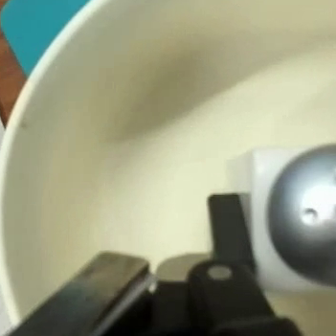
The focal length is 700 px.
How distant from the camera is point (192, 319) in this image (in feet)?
0.372

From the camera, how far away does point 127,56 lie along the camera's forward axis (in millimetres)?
178

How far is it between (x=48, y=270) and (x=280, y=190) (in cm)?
7.2

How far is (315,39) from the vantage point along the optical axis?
0.596 feet

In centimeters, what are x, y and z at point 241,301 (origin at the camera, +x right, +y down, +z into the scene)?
(1.2, 2.2, 11.6)

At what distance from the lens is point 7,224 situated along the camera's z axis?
0.168 metres

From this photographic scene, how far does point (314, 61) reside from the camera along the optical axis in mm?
188

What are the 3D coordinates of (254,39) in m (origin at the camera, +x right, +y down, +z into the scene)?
(0.023, -0.034, 0.185)

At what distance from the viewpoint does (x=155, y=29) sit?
175mm

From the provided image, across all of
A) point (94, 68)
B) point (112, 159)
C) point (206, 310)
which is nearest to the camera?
point (206, 310)

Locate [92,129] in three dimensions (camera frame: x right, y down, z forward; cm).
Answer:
(-2.0, -1.0, 18.6)

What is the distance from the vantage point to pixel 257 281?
0.135 m

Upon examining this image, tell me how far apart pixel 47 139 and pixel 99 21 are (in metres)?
0.032

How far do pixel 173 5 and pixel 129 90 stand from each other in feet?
0.093

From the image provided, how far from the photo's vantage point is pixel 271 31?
18.2cm

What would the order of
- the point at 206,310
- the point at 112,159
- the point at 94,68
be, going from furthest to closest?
the point at 112,159 > the point at 94,68 > the point at 206,310

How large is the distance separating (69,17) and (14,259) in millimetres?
60

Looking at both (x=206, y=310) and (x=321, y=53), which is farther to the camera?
(x=321, y=53)

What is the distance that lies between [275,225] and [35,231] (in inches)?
2.69

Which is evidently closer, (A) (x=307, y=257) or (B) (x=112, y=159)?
(A) (x=307, y=257)

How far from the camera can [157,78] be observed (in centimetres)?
18.9

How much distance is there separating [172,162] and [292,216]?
0.246ft

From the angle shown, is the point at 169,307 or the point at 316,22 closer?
the point at 169,307
